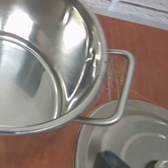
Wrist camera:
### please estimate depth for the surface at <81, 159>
Judging by eye, the surface at <81, 159> is 40.7 cm from the camera.

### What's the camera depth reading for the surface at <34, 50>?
From the lens, the surface at <34, 50> is about 43.9 cm away.

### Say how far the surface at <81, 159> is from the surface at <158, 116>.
The real-world distance between the surface at <81, 159> and the surface at <158, 116> is approximately 18.3 cm.

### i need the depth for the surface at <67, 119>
Looking through the camera, the surface at <67, 119> is about 24.3 cm away.

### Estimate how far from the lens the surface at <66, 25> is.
In this image, the depth of the surface at <66, 25> is roughly 38.7 cm.

